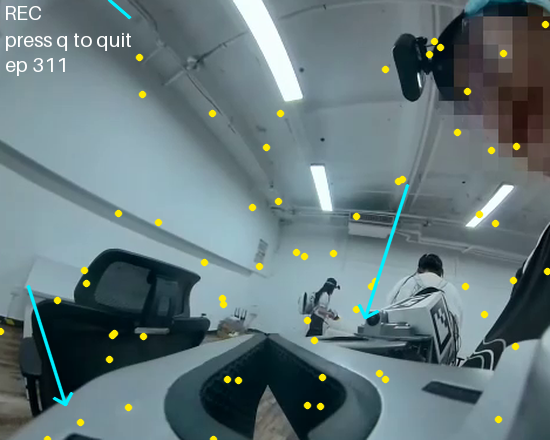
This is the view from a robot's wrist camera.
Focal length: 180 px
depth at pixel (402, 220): 3.16 metres.
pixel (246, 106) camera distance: 2.22 metres.
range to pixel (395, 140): 2.15 metres.
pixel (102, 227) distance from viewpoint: 1.33 metres.
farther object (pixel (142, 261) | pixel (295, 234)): Pixel (295, 234).
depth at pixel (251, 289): 3.71 metres.
